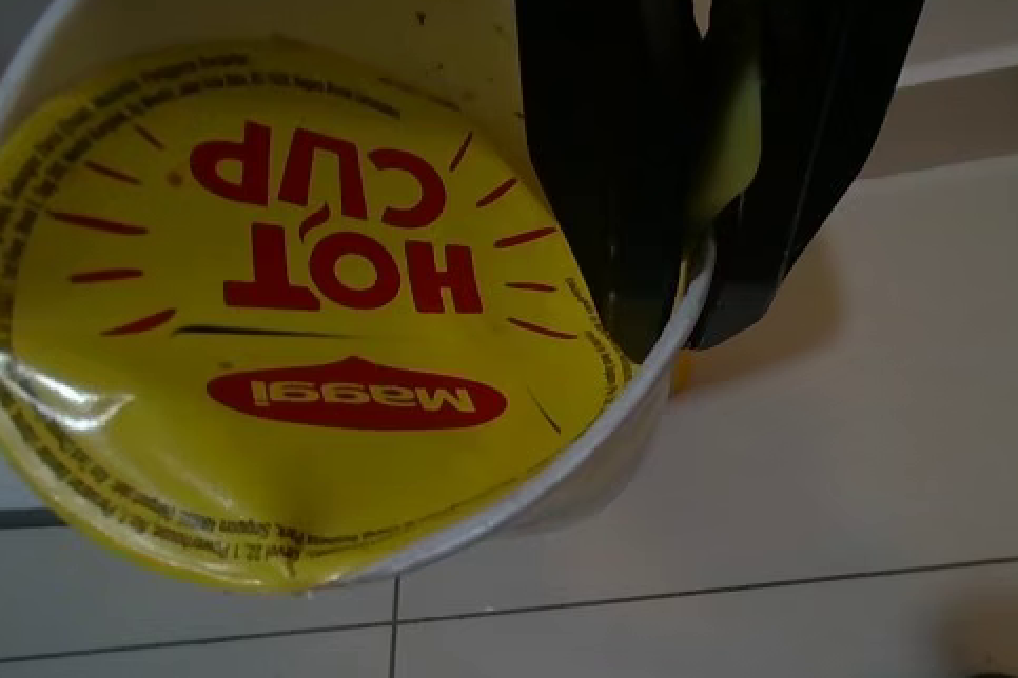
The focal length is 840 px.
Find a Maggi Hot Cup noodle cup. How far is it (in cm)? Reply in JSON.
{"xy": [272, 327], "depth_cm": 11.4}
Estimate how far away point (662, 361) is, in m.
0.082
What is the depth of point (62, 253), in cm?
10.3
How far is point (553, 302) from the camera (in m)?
0.133
